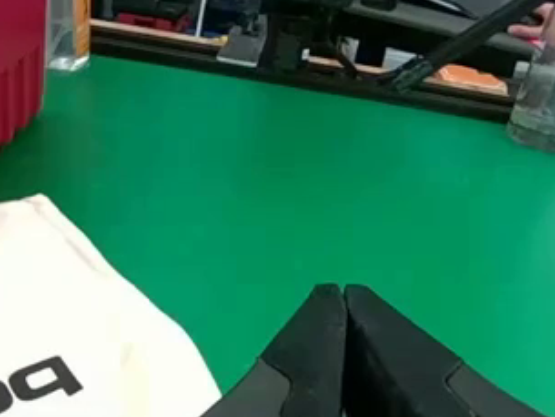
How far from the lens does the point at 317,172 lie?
0.54m

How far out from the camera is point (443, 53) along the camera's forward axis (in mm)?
764

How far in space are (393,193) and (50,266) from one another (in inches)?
11.84

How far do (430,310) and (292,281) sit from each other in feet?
0.30

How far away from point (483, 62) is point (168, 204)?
732mm

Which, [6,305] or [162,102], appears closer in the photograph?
[6,305]

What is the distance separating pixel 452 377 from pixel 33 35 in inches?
19.60

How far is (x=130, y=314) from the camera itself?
0.32 meters

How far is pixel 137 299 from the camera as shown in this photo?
0.33 metres

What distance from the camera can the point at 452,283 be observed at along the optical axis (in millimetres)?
416

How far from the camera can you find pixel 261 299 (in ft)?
1.18

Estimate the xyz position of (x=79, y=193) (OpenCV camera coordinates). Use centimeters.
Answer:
(-14.5, -1.1, 42.9)

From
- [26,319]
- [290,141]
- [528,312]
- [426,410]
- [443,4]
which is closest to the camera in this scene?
[426,410]

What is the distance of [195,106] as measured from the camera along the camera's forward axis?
24.48 inches

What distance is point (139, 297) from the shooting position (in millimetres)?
336

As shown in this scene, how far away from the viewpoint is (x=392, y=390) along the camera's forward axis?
71mm

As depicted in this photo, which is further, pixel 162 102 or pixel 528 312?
pixel 162 102

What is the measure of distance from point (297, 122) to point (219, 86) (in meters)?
0.12

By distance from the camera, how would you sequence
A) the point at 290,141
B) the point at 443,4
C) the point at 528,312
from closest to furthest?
the point at 528,312, the point at 290,141, the point at 443,4

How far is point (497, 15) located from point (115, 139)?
20.01 inches

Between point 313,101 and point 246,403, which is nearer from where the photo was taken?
point 246,403

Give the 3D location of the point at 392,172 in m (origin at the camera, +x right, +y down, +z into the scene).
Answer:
(0.110, -0.035, 0.568)

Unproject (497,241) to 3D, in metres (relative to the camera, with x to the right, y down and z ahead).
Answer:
(0.180, 0.027, 0.483)
